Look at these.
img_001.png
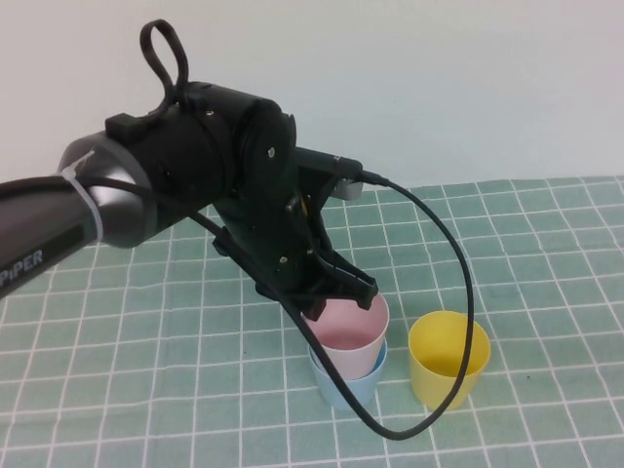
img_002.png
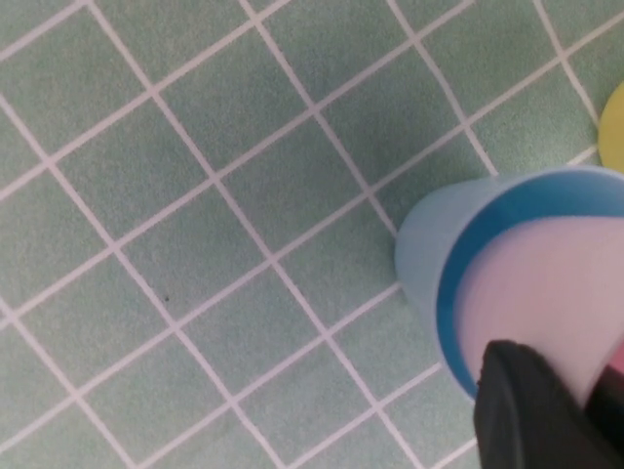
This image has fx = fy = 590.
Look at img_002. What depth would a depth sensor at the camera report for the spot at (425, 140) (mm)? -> Approx. 239 millimetres.
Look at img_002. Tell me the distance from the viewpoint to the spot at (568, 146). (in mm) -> Approx. 242 millimetres.
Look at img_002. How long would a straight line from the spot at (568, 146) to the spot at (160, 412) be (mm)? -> Approx. 197 millimetres.
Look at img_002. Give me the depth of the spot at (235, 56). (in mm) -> Approx. 230 millimetres.
